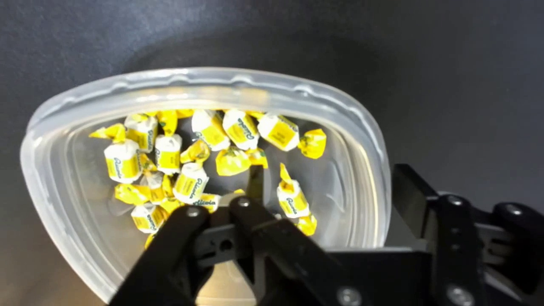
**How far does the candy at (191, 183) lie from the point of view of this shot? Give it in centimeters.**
18.9 centimeters

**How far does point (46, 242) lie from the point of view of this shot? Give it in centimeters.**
25.9 centimeters

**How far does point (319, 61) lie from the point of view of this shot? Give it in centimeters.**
16.6 centimeters

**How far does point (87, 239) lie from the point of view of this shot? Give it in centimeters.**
17.4 centimeters

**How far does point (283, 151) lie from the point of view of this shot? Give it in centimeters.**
18.9 centimeters

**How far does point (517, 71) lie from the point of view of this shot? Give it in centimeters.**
16.4 centimeters

